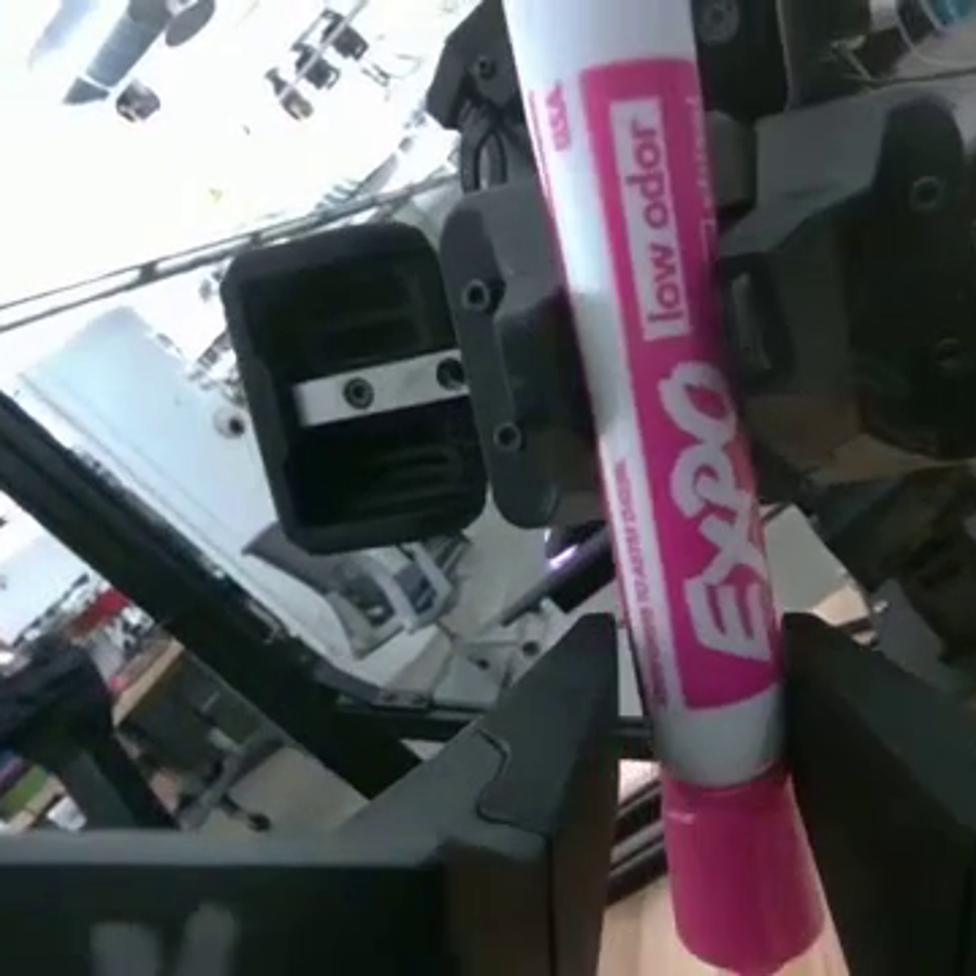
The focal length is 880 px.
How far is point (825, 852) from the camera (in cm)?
8.8
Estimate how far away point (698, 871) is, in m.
0.098
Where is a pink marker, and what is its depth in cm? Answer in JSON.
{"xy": [600, 50], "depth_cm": 8.2}
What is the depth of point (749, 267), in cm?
9.5
